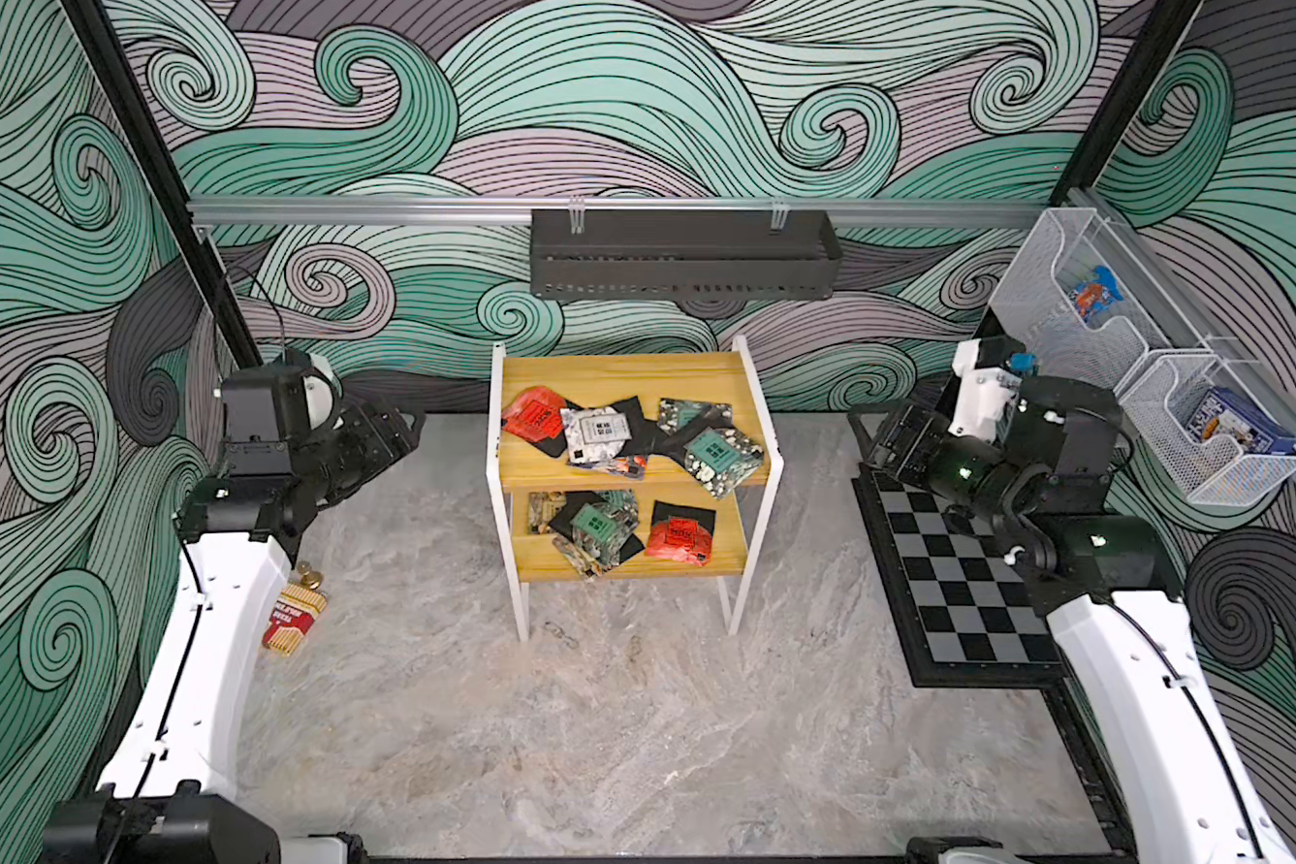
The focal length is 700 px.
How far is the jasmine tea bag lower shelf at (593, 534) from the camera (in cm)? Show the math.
Edges: (545, 536), (641, 532)
Actual span ≈ 11.9 cm
Span in the image = √((641 − 545)² + (536 − 532)²) = 96 px
Depth = focal length × actual span / span in the image = 700 × 11.9 / 96 = 86.8 cm
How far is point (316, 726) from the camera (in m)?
0.885
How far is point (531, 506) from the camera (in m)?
0.902
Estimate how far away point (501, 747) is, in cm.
86.5
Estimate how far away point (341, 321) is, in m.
1.134
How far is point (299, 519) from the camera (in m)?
0.546
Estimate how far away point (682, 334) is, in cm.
117.4
